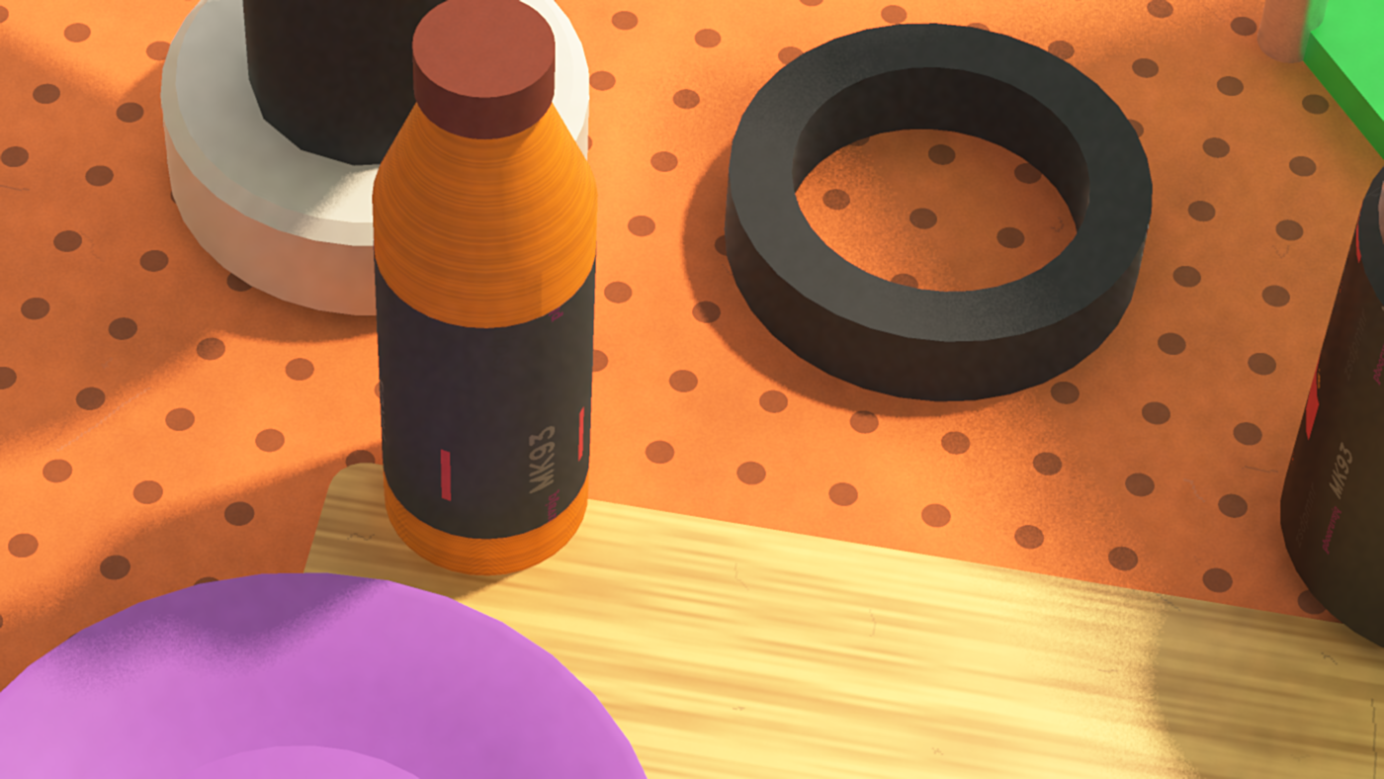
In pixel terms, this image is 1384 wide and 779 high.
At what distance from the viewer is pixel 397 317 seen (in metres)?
0.814

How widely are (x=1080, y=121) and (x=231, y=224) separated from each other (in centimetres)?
21.9

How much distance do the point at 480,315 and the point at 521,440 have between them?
0.047 m

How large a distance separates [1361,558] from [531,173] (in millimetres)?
219

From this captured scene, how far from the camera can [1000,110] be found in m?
0.961

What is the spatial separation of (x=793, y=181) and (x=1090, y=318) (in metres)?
0.089

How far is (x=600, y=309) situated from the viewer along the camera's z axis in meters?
0.930

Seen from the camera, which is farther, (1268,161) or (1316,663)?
(1268,161)

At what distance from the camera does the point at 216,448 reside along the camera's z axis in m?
0.898

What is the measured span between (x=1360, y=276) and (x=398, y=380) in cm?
21.6

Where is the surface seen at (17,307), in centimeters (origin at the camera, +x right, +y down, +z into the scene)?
(-17.0, -2.1, 92.3)

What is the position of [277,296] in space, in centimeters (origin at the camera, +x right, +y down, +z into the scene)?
(-10.4, -2.4, 92.3)

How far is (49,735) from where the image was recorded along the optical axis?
826mm

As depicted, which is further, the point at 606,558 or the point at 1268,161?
the point at 1268,161

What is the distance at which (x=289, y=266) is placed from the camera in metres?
0.911

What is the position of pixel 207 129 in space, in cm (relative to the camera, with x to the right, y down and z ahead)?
(-12.1, -6.5, 91.6)

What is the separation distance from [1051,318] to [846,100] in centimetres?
9.0

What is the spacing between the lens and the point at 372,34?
0.874m

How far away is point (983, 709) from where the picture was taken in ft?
2.819

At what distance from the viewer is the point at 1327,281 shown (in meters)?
0.946
